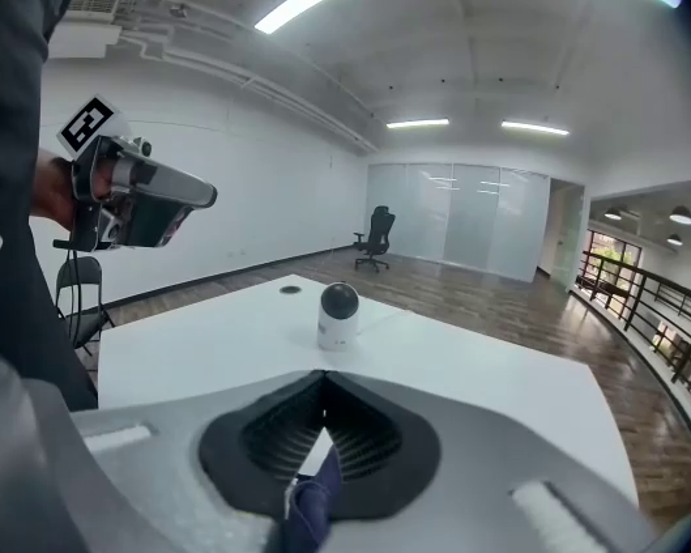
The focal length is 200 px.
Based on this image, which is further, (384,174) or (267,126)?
(384,174)

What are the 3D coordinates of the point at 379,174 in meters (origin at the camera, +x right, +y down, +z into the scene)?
(0.871, -2.508, 4.567)

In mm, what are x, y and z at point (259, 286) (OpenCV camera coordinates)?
(-257, 31, 554)

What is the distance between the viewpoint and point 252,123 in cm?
222.9

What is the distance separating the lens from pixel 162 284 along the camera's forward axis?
1.83 metres

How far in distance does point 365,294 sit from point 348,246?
2.77 m

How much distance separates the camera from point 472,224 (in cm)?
379.8

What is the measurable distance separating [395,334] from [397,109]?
4.92 metres

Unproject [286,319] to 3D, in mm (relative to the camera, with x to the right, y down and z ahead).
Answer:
(-125, 93, 405)

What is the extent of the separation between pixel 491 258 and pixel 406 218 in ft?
6.74

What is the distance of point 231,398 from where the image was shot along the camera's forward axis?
205 millimetres

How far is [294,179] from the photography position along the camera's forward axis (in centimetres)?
315.5

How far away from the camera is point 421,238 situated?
4.41m

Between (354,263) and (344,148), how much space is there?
2.66 meters

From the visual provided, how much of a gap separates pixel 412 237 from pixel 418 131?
2.48m

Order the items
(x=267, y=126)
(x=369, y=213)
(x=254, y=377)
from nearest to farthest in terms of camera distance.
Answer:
(x=254, y=377) → (x=267, y=126) → (x=369, y=213)

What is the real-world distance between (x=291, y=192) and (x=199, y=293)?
221.2 centimetres

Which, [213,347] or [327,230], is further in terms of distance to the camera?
[327,230]

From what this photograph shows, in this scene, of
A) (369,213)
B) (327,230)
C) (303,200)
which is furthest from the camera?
(369,213)

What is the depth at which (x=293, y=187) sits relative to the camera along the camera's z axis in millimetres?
3183

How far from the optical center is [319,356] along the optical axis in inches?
12.04

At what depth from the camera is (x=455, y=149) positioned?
140.86 inches
